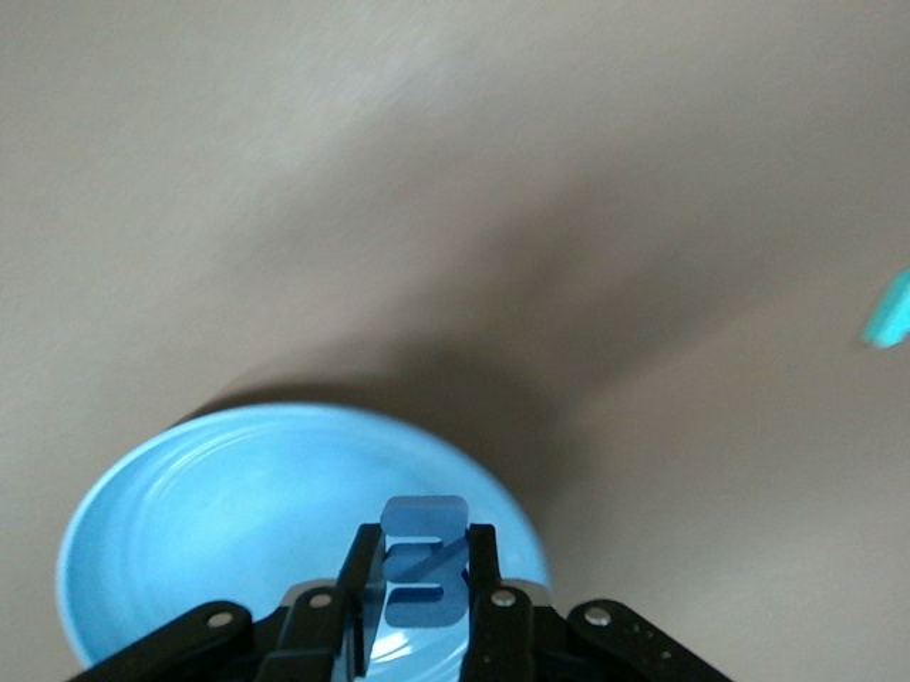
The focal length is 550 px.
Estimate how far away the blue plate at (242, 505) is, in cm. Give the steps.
True size ≈ 16.7 cm
Edges: (60, 554), (493, 478)
Size in the image = √((493 - 60)² + (554 - 478)²) = 440 px
Depth = focal length × true size / size in the image = 550 × 16.7 / 440 = 20.9 cm
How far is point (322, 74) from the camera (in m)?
0.181
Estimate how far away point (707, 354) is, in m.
0.222
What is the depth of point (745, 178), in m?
0.198
